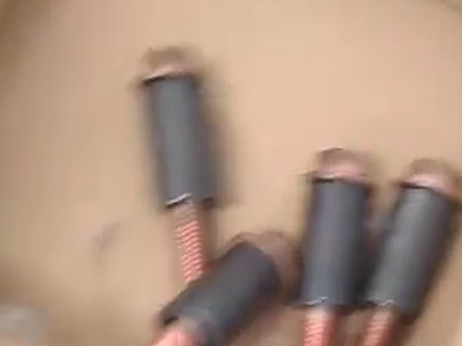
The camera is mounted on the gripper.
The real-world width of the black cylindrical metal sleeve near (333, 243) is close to 1.7 cm.
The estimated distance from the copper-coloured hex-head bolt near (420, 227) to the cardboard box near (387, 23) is 7.1 cm.
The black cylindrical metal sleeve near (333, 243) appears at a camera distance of 20.3 cm.
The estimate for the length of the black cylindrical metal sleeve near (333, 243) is 3.6 cm.
